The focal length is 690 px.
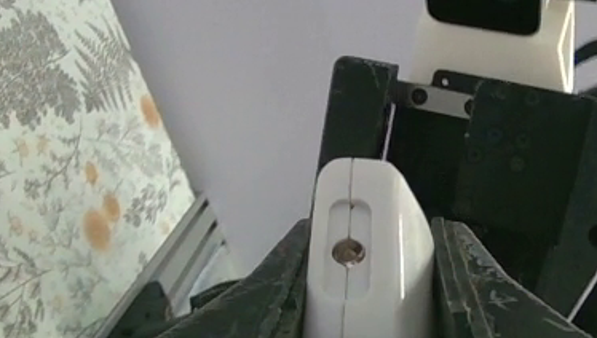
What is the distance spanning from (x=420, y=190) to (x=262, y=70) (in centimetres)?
60.6

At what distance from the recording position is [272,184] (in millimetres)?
884

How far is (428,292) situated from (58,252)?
51.8 centimetres

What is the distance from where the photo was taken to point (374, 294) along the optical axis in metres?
0.10

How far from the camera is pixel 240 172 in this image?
2.904 feet

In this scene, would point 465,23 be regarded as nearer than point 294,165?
Yes

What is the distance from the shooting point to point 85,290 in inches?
23.57

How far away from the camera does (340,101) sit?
233 millimetres

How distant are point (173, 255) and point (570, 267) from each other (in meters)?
0.61

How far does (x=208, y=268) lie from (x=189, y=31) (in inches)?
11.15

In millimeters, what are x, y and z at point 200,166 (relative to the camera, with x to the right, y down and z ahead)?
(-118, -4, 888)

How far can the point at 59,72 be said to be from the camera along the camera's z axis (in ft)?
2.17

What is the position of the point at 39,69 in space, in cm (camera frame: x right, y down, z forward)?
(-22.2, -8.8, 63.1)

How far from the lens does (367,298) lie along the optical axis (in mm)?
101

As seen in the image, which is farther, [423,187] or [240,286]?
[423,187]

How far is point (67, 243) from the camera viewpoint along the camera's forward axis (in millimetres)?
595

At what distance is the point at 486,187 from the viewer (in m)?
0.23

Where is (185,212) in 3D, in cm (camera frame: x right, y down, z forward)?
(-12.8, 5.1, 83.5)

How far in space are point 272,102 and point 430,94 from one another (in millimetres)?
612

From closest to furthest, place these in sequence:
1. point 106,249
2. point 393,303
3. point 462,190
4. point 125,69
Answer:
1. point 393,303
2. point 462,190
3. point 106,249
4. point 125,69

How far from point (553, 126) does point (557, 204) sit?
0.03m

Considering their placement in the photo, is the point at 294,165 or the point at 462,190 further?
the point at 294,165

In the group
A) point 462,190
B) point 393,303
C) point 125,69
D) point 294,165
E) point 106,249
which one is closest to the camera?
point 393,303
